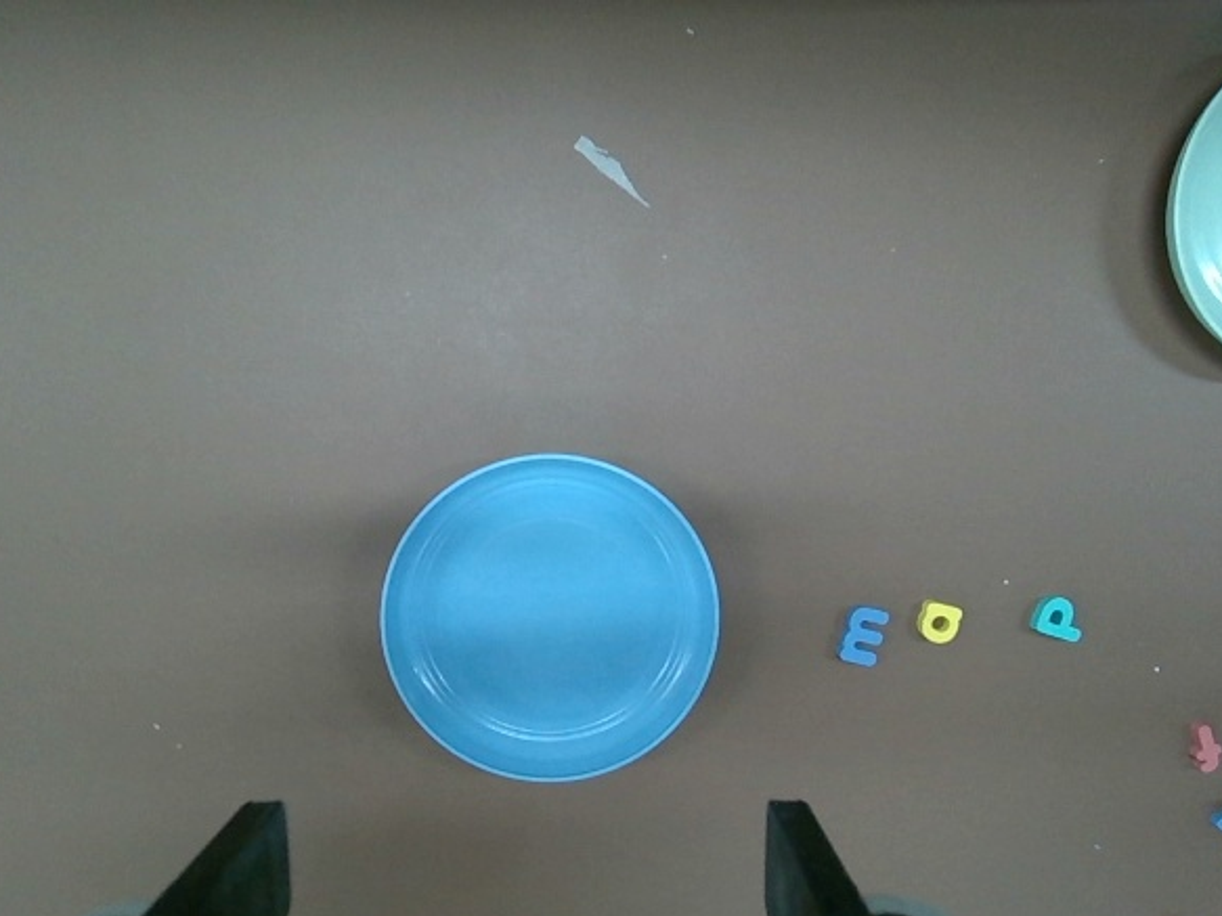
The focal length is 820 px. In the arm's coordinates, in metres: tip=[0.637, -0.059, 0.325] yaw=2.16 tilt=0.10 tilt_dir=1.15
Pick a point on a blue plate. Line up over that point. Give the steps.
Blue plate: pixel (548, 623)
Going straight down, the gripper lands at: (535, 526)
Error right in the image: about 0.005 m
Error up in the image: about -0.060 m
Image right, in the arm's axes = (cos(yaw), sin(yaw)) = (cos(2.16), sin(2.16)) = (-0.556, 0.831)
Image up, in the arm's axes = (-sin(yaw), cos(yaw)) = (-0.831, -0.556)
Move = error right * image right + error up * image up = 0.005 * (-0.556, 0.831) + (-0.060) * (-0.831, -0.556) = (0.047, 0.038) m
Goal = tip + move = (0.637, -0.059) + (0.047, 0.038) = (0.684, -0.021) m
Distance to move = sqrt(0.047^2 + 0.038^2) = 0.060 m
Lined up before the move (within 0.02 m)? 0.060 >= 0.02, so no
